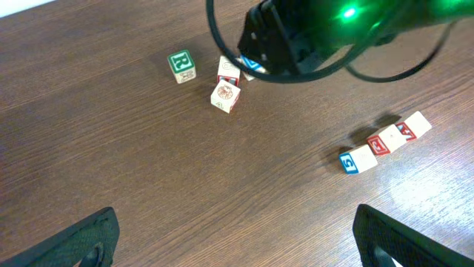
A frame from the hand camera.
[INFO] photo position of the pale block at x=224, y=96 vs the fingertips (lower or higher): higher
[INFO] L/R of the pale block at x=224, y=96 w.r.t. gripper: left
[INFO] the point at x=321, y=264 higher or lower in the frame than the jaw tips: lower
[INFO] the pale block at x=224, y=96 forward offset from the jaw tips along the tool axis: 24 centimeters
